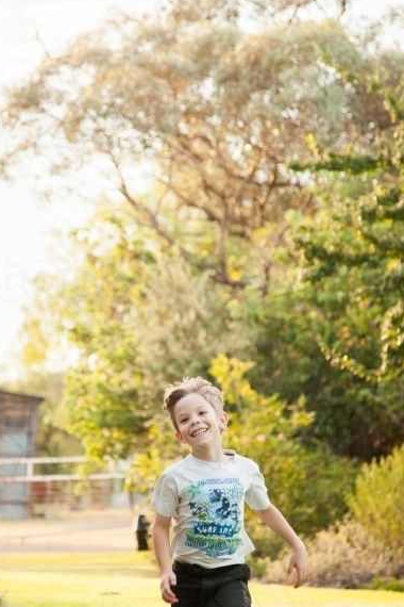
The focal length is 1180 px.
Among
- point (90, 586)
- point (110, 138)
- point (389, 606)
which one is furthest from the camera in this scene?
point (110, 138)

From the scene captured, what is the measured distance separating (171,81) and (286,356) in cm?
693

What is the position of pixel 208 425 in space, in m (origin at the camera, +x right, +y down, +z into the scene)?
(0.03, 0.54, 5.21)

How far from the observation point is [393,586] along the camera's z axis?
1252 cm

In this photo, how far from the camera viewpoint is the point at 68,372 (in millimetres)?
21293

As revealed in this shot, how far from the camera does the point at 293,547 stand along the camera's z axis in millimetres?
5228

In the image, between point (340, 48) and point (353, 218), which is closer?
point (353, 218)

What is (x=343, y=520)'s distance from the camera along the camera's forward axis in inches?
606

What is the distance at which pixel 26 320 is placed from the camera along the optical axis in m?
38.3

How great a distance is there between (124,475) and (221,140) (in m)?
8.52

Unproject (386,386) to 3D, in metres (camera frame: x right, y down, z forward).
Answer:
(2.74, 1.23, 17.63)

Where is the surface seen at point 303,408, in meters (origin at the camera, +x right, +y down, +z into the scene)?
(1.56, 1.61, 18.18)

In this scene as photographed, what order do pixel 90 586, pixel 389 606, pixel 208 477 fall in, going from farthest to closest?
pixel 90 586
pixel 389 606
pixel 208 477

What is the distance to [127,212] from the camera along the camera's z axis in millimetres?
25395

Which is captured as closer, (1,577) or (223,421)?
(223,421)

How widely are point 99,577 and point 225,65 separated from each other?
1163 centimetres

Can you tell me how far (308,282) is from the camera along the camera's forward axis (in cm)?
1324

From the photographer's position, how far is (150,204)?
27.6 meters

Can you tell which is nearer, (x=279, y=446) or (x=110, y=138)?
(x=279, y=446)

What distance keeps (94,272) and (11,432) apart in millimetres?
12584

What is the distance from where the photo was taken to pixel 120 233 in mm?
24441

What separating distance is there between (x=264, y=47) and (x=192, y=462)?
18.3 meters

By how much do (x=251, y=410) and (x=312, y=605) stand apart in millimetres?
6106
